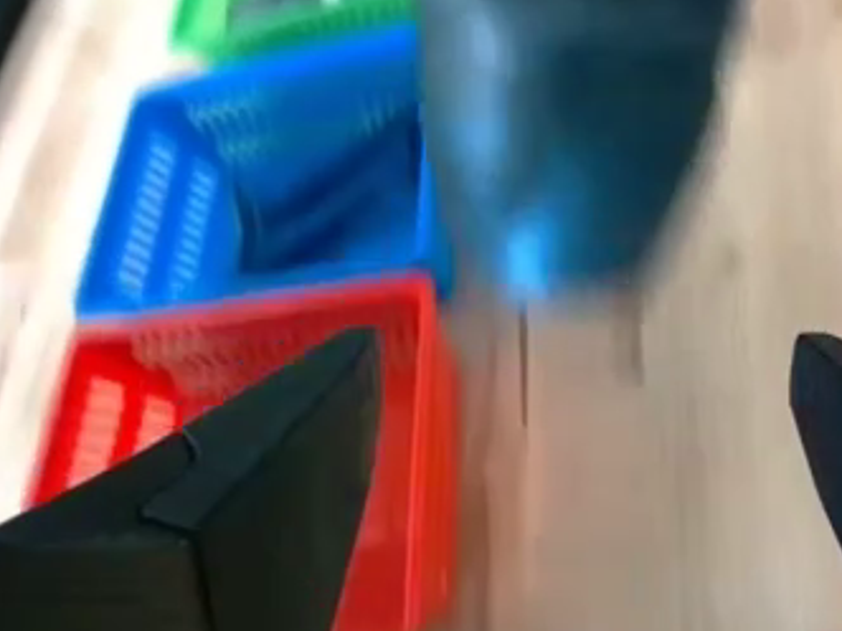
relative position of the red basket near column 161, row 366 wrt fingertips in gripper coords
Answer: left by 6.0 inches; down by 4.4 inches; forward by 7.5 inches
